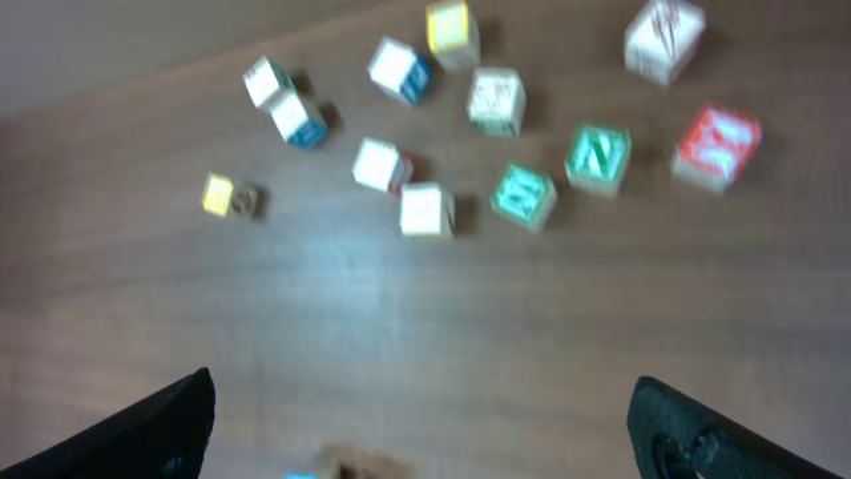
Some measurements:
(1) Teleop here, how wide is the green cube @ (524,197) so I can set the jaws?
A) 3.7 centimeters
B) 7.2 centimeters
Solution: A) 3.7 centimeters
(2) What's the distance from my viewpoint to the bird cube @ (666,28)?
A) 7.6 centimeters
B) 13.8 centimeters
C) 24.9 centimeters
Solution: C) 24.9 centimeters
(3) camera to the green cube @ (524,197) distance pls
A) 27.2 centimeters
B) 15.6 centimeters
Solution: A) 27.2 centimeters
